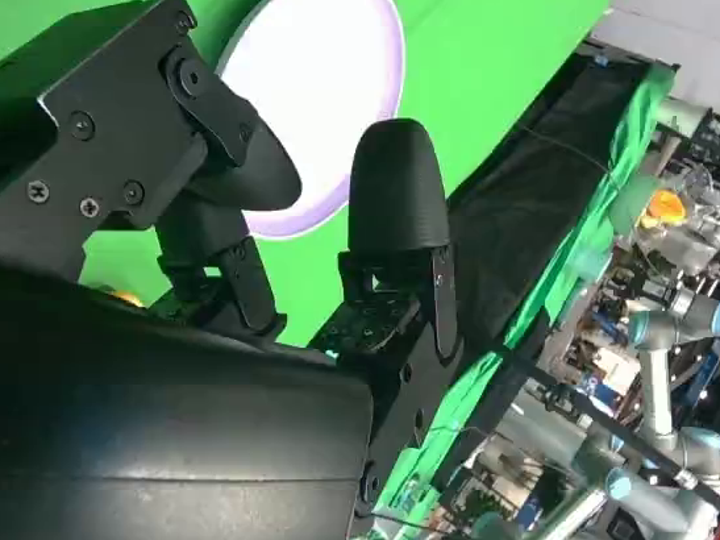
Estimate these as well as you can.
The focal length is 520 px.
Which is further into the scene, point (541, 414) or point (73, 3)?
point (541, 414)
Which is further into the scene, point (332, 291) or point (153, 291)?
point (332, 291)
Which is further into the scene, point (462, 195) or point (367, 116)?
point (462, 195)
